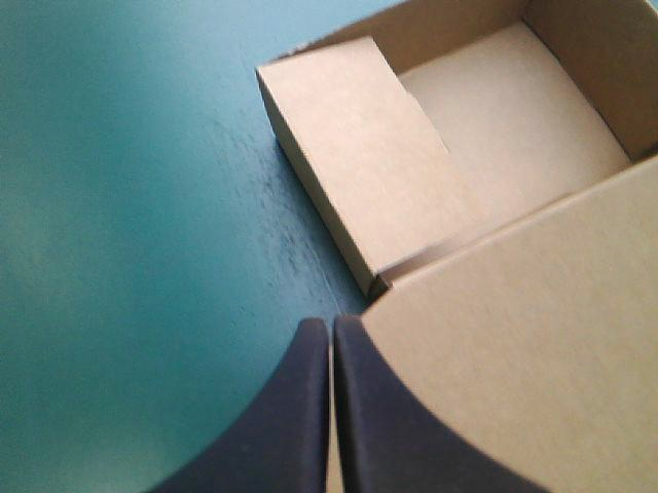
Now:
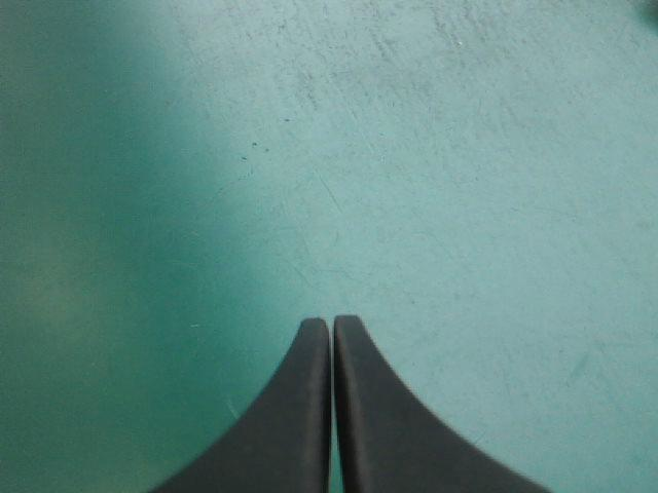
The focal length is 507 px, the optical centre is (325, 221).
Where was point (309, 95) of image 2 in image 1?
[289, 258]
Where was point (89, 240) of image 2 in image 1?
[105, 406]
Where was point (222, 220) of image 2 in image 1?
[216, 388]
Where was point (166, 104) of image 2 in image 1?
[163, 264]
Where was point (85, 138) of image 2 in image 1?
[93, 299]
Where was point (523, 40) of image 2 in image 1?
hidden
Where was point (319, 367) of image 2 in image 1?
on the gripper
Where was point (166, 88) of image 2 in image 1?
[162, 247]
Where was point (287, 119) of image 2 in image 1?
[270, 284]
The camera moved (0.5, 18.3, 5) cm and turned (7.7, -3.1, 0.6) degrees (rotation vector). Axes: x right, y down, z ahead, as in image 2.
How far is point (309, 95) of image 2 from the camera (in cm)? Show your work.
Match in image 1: (289, 258)
Lens distortion: small
With the camera's turn undone = (289, 258) rotated by (-7.7, 3.1, -0.6) degrees = (317, 328)
Parallax in y = 328 - 95 = 233 px
Pixels from centre = 328 - 221 = 107 px
Depth = (focal length * move down - pixels from centre * move ahead) / parallax = (507 * 18.3 - 107 * 5) / 233 = (9278.1 - 535) / 233 = 8743.1 / 233 = 37.5 cm
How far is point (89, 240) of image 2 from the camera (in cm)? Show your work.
Match in image 1: (105, 406)
Lens distortion: small
With the camera's turn undone = (105, 406) rotated by (-7.7, 3.1, -0.6) degrees = (127, 485)
Parallax in y = 485 - 240 = 245 px
Pixels from centre = 485 - 221 = 264 px
Depth = (focal length * move down - pixels from centre * move ahead) / parallax = (507 * 18.3 - 264 * 5) / 245 = (9278.1 - 1320) / 245 = 7958.1 / 245 = 32.5 cm
